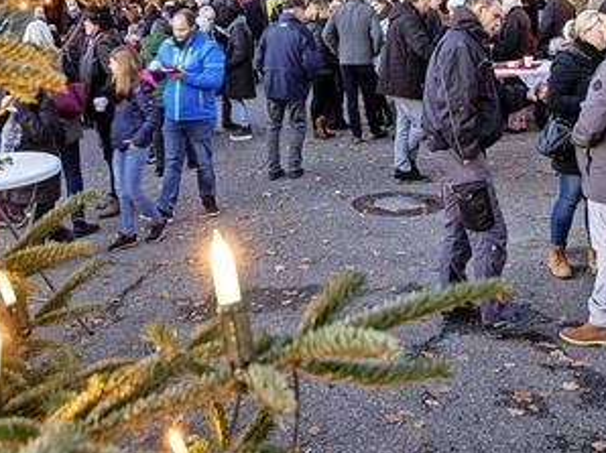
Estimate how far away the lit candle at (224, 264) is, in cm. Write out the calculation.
Endpoints: (217, 229), (231, 305)
True span: about 9.9 cm
Apparent span = sqrt((231 - 217)^2 + (305 - 229)^2) = 77 px
Focal length: about 940 px
Distance from the camera = focal length * true span / apparent span = 940 * 9.9 / 77 = 120.9 cm
